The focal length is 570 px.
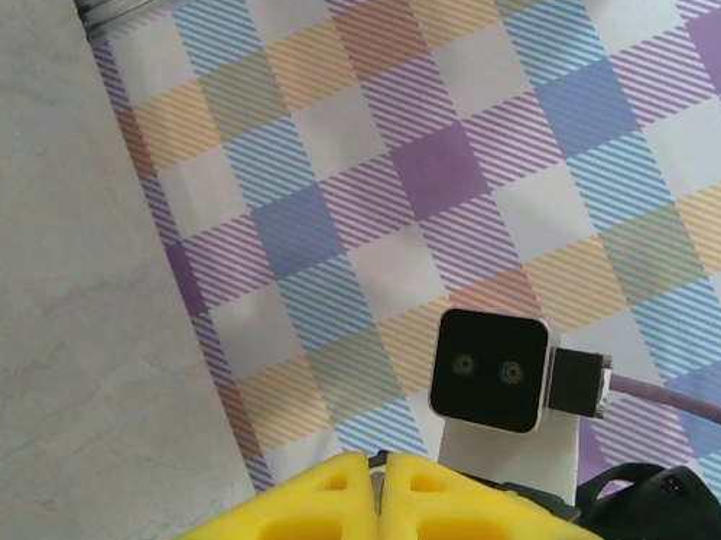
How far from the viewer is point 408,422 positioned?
2.074 ft

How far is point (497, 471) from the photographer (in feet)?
0.683

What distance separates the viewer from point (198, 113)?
2.237 ft

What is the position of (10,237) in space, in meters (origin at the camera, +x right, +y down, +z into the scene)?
(-0.224, -0.021, 0.366)

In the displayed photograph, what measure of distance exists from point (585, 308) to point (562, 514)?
0.471m

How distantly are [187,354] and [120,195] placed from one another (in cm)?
16.2

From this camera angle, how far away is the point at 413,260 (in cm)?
64.0

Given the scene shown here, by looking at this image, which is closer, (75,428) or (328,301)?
(75,428)

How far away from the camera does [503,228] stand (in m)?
0.629

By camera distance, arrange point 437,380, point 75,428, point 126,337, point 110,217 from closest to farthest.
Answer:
point 437,380 → point 75,428 → point 126,337 → point 110,217

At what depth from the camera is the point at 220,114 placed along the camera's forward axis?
0.678 meters

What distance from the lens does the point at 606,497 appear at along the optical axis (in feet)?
0.830

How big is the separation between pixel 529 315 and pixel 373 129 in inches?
10.80

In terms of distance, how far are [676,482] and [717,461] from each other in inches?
17.22

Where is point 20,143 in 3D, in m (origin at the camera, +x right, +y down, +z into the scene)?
(-0.248, -0.092, 0.417)

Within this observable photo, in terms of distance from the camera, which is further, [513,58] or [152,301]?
[513,58]

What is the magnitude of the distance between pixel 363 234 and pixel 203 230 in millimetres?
190

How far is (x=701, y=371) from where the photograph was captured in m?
0.594

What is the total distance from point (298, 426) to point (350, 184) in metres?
0.283

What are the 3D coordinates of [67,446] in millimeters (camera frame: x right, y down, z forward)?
(-175, 105, 339)

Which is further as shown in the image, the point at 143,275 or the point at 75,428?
the point at 143,275

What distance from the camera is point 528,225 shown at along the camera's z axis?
0.625 m

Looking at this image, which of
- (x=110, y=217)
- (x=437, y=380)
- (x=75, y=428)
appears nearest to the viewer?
(x=437, y=380)
